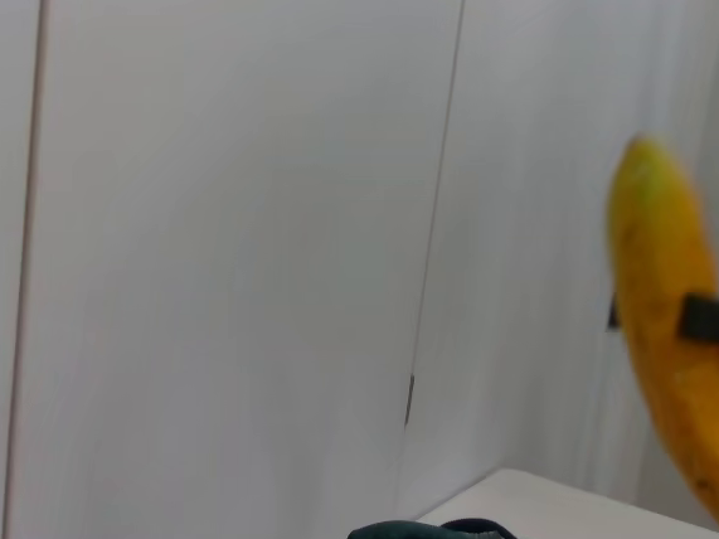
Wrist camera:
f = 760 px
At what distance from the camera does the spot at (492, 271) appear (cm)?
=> About 76.3 centimetres.
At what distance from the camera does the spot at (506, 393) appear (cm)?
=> About 85.8 centimetres.
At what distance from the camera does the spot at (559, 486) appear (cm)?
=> About 86.0 centimetres.
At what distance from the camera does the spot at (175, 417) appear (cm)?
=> About 42.0 centimetres.
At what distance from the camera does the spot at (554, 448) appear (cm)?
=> About 105.6 centimetres.
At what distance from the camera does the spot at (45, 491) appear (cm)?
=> About 35.4 centimetres.
